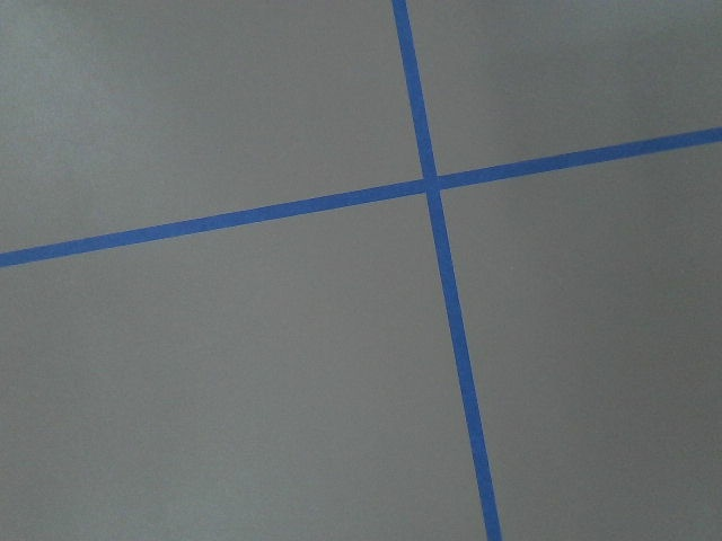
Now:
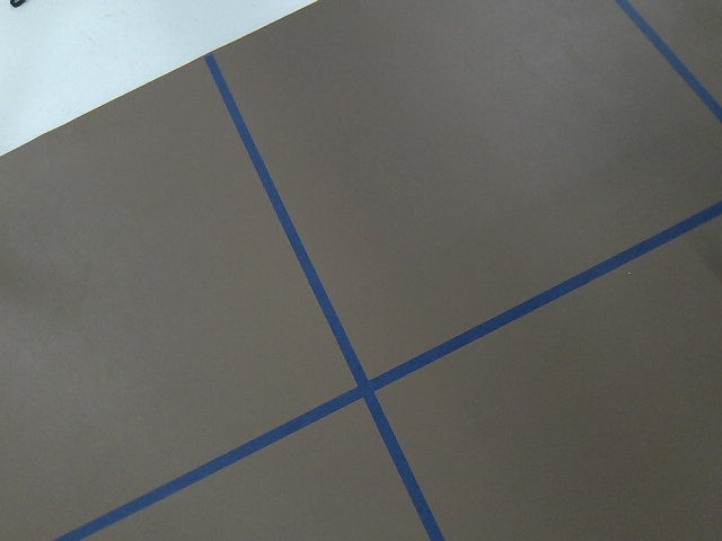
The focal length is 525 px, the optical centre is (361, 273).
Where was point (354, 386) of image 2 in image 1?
[420, 177]
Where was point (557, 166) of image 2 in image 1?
out of view
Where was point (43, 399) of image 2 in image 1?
[45, 86]
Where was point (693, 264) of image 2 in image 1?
out of view
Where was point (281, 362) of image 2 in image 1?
[341, 125]
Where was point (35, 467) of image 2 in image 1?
[27, 162]
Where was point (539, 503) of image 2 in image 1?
[579, 352]
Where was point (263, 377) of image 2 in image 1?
[316, 136]
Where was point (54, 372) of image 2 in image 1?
[63, 57]
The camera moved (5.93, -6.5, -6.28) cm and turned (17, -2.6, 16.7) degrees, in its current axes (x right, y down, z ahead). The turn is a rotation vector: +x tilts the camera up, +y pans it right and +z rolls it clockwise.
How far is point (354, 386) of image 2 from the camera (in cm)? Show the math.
In image 1: (420, 177)
Lens distortion: small
Corrected for the turn = (420, 177) rotated by (-17, 2.6, -16.7) degrees = (436, 316)
Disparity in x = 436 − 354 = 82 px
Pixels from centre = 436 − 361 = 75 px
Depth = (focal length × move right − pixels from centre × move ahead) / disparity = (525 × 5.93 − 75 × (-6.28)) / 82 = (3113.25 − (-471)) / 82 = 3584.25 / 82 = 43.7 cm
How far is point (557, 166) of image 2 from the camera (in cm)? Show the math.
In image 1: out of view, so can't triangulate
Estimated depth ≈ 48.3 cm
